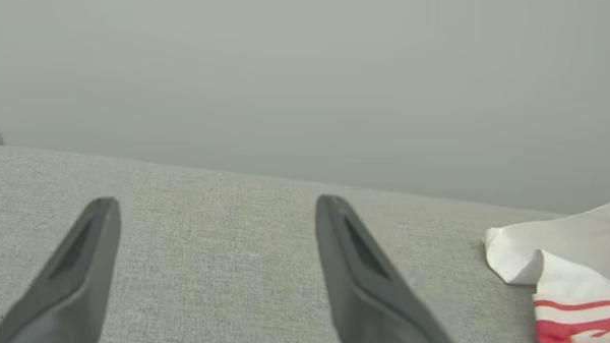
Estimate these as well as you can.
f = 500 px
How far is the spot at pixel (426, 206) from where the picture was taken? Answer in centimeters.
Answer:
46.1 cm.
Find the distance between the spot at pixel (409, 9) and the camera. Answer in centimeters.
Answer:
It's roughly 60.4 cm from the lens.
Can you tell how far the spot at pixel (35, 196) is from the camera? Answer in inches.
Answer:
The camera is 13.0 in from the spot at pixel (35, 196).
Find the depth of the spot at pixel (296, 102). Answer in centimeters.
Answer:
Close to 64.8 cm.
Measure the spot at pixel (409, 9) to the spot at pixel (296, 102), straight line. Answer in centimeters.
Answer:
I get 16.5 cm.
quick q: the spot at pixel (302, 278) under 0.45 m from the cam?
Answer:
Yes
